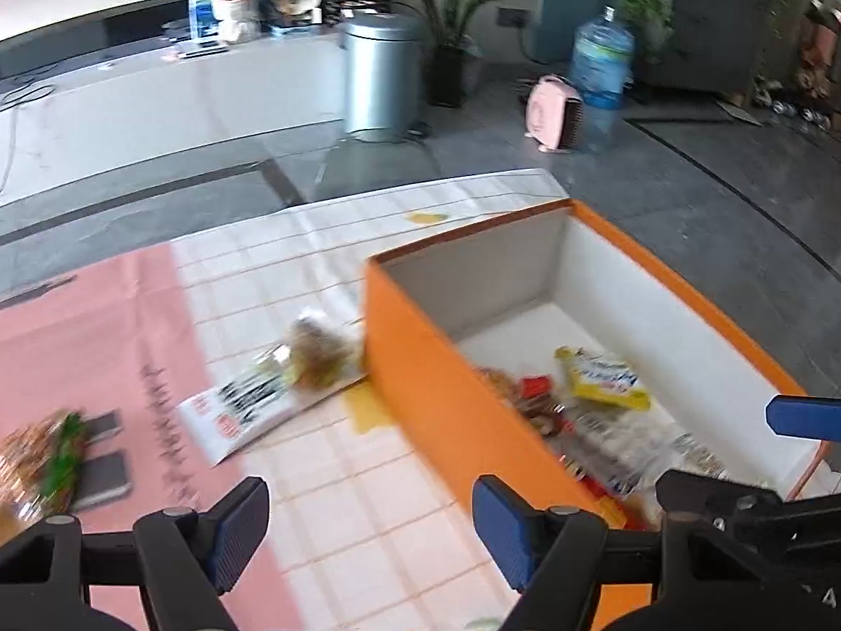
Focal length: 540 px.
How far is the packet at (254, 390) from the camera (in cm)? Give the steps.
True span: about 14.0 cm
Opposite edges: (190, 429), (351, 334)
Span in pixels = sqrt((351 - 190)^2 + (429 - 334)^2) = 187 px
Distance from the camera = focal length * true span / span in pixels = 540 * 14.0 / 187 = 40.4 cm
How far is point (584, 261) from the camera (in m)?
0.45
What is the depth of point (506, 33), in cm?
203.3
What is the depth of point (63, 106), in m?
1.25
